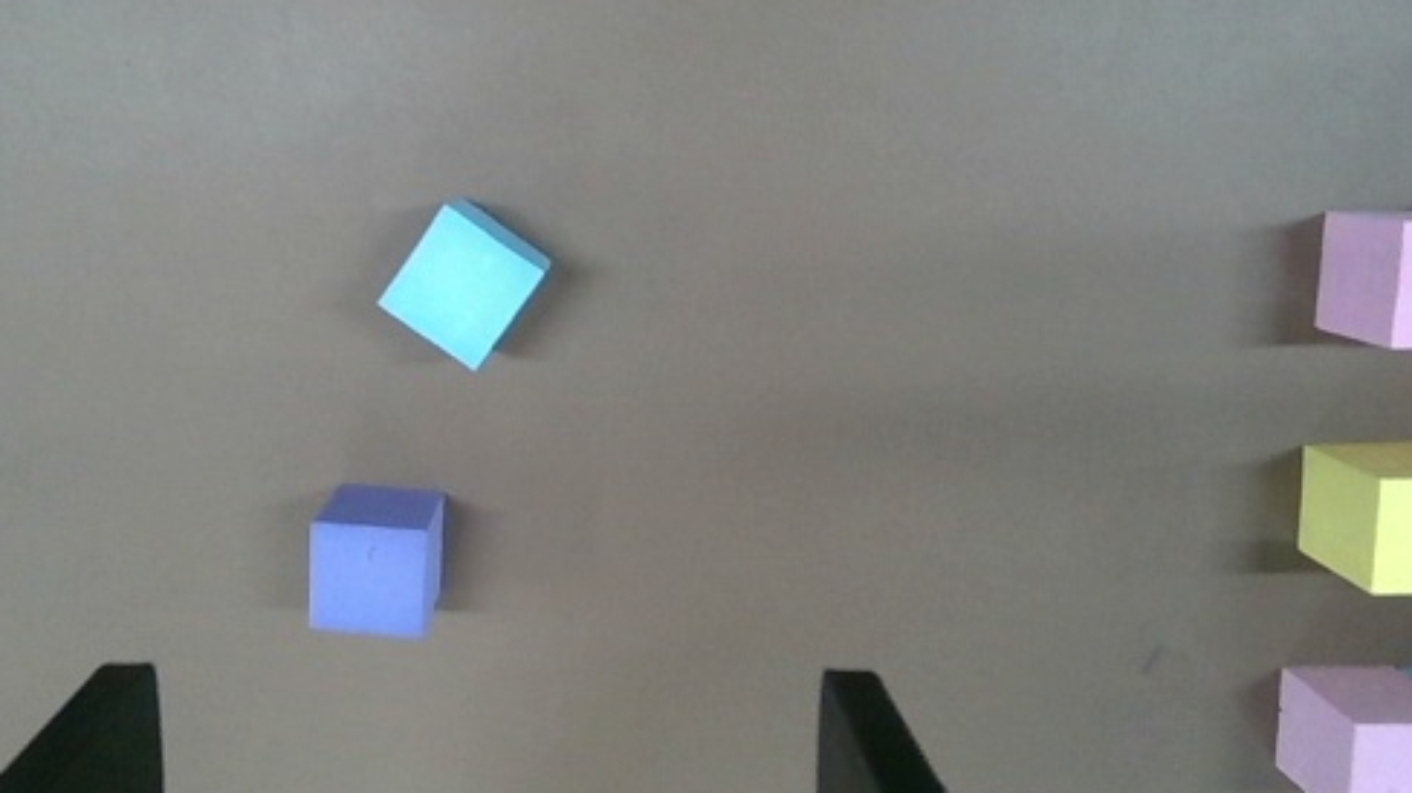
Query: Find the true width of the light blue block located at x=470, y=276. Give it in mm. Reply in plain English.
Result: Edge to edge, the light blue block located at x=470, y=276 spans 58 mm.
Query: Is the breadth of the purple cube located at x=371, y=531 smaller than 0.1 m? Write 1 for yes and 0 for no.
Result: 1
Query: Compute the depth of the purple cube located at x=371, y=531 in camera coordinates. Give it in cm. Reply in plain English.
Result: The purple cube located at x=371, y=531 sits 57.4 cm from the camera.
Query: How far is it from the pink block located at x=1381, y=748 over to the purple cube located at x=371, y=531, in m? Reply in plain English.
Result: The estimated distance from the purple cube located at x=371, y=531 to the pink block located at x=1381, y=748 is 0.522 m.
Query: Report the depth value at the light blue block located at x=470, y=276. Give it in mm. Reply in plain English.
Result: Seen from the camera, the light blue block located at x=470, y=276 lies at a depth of 548 mm.
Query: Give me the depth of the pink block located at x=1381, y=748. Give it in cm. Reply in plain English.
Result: The pink block located at x=1381, y=748 appears at a camera distance of 56.1 cm.
